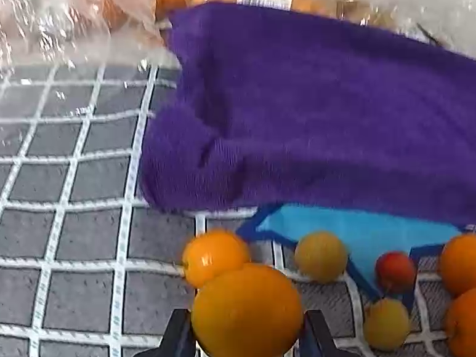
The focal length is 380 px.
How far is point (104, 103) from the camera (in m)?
0.257
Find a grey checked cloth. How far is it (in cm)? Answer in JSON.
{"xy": [11, 270], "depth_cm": 17.6}
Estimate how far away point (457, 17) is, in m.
0.394
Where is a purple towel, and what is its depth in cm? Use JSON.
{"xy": [288, 106], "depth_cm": 27.9}
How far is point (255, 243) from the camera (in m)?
0.209
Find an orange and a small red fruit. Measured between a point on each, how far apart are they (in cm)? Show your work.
Orange: pixel (247, 317), depth ≈ 10.0 cm
Small red fruit: pixel (394, 268), depth ≈ 19.4 cm
Offset in the image plane ≈ 8.0 cm
Depth offset = 19.4 - 10.0 = 9.4 cm
Total distance = sqrt(offset in the image plane^2 + depth offset^2) = sqrt(8.0^2 + 9.4^2) = 12.3 cm
